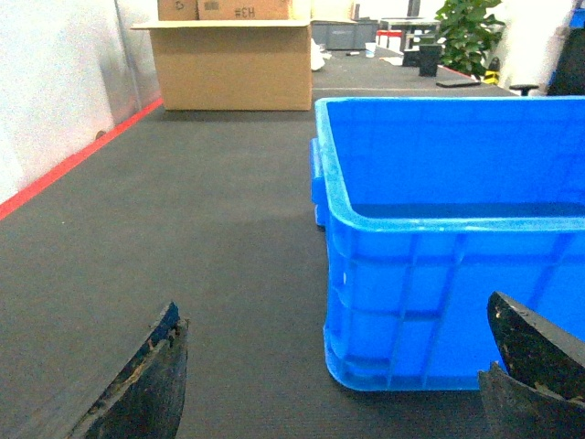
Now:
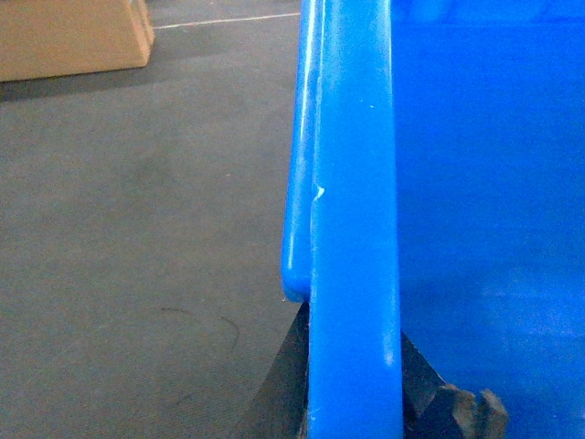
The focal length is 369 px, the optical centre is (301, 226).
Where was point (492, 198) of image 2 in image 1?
out of view
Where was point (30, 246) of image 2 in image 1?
[259, 206]
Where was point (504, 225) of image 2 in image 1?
out of view
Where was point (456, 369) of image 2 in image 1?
out of view
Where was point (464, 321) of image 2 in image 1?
out of view
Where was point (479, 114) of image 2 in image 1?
out of view
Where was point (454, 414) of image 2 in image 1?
on the gripper
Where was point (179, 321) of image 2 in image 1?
hidden
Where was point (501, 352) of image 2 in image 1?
out of view
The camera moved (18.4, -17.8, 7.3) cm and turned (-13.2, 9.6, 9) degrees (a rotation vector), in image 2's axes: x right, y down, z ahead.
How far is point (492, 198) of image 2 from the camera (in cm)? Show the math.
Match in image 1: out of view, so can't triangulate
Depth by eye ≈ 23.4 cm
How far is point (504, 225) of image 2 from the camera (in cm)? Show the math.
Match in image 1: out of view, so can't triangulate
Depth by eye ≈ 23.1 cm
